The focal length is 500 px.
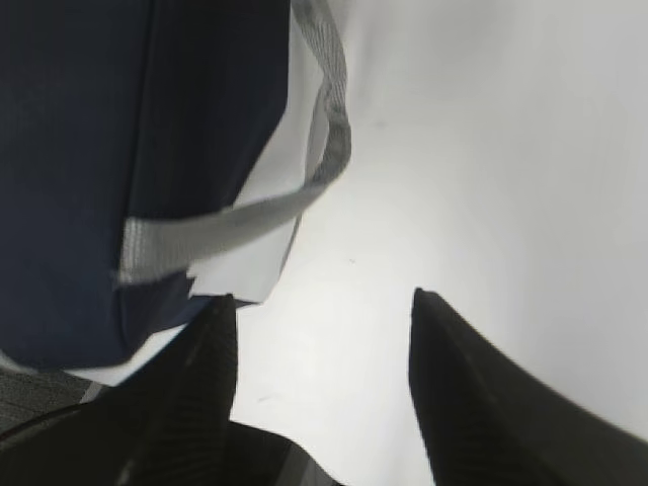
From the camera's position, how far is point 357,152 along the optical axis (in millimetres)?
353

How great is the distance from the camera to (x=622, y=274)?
1.119 ft

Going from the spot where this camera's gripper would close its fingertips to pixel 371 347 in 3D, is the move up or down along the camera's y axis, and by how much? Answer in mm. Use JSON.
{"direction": "down", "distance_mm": 65}

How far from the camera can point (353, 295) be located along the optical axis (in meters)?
0.36

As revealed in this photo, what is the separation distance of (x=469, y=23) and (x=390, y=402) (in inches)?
10.74

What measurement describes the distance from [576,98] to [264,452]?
0.34 meters

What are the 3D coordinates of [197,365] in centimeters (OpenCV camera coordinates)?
(-2.3, 2.5, 8.8)

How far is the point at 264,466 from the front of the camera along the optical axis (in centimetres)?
38.7

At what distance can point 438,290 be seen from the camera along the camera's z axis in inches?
14.02

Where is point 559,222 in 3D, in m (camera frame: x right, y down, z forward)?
(0.159, -0.002, 0.342)

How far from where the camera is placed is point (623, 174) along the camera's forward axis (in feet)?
1.10

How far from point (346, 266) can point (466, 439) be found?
28.0 centimetres

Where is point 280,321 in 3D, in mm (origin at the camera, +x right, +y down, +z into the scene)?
(-34, 72, 372)

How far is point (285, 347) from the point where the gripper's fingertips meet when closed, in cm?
26.3

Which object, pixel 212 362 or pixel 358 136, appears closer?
pixel 212 362

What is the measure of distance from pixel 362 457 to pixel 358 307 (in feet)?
0.38

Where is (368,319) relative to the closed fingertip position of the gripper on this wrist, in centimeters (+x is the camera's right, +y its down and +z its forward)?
(3.2, 4.4, 24.3)

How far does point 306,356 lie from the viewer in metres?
0.37

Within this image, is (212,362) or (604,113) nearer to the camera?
(212,362)

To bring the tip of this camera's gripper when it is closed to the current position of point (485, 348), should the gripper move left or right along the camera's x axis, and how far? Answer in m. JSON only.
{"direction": "right", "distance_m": 0.030}

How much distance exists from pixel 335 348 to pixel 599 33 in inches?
11.05

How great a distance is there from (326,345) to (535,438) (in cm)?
31.3

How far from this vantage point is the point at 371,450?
1.228 ft

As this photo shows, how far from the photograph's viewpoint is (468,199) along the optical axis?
0.35 metres
